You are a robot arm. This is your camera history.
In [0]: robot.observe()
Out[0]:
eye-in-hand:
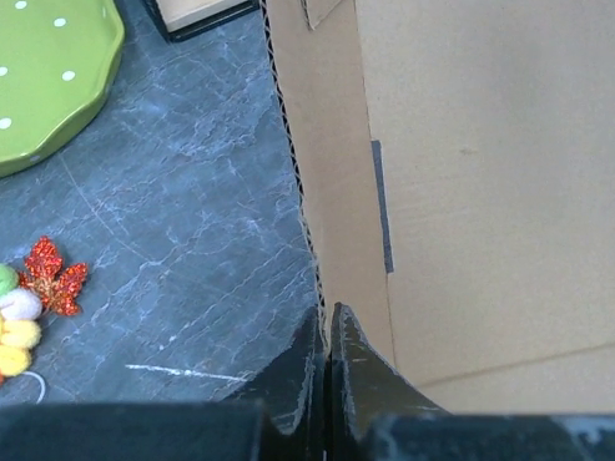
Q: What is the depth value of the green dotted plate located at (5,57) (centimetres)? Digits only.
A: 33.6
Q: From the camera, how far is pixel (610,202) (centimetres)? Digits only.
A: 21.5
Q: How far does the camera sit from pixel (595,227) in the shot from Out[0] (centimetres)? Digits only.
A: 21.6
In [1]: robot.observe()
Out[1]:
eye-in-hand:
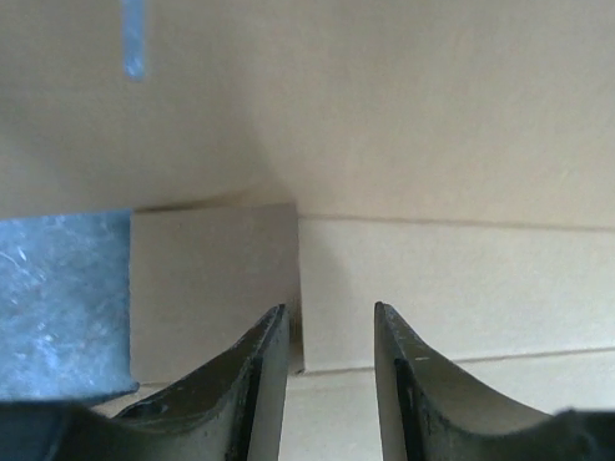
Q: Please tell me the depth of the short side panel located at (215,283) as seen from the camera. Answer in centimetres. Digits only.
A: 17.1
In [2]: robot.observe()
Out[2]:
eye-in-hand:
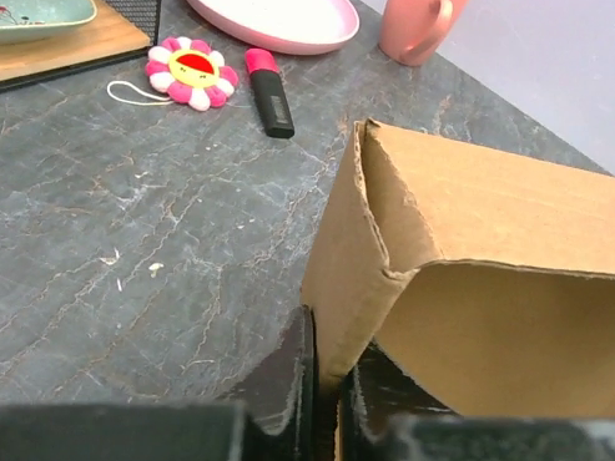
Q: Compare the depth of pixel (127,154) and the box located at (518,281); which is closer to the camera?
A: box located at (518,281)
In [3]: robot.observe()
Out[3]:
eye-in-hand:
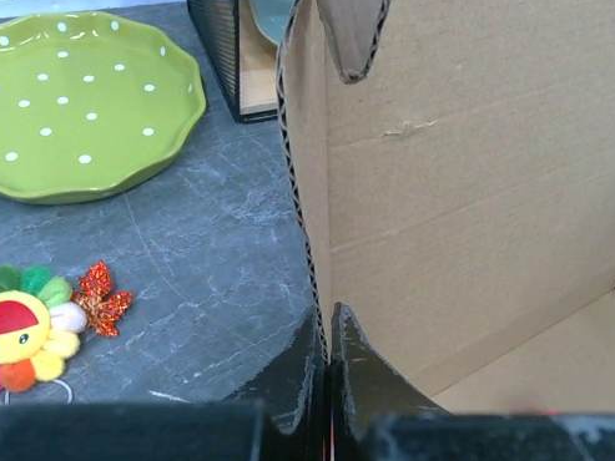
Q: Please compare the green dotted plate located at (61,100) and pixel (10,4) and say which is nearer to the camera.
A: green dotted plate located at (61,100)
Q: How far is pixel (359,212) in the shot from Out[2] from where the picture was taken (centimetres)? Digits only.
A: 10.3
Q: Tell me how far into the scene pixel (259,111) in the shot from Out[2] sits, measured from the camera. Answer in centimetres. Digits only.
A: 41.3
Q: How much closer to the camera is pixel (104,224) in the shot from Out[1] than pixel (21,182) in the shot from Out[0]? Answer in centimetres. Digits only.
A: 13.4
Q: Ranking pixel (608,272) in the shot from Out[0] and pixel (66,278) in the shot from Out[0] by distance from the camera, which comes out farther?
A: pixel (66,278) in the shot from Out[0]
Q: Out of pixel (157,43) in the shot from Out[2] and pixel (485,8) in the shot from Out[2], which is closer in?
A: pixel (157,43) in the shot from Out[2]
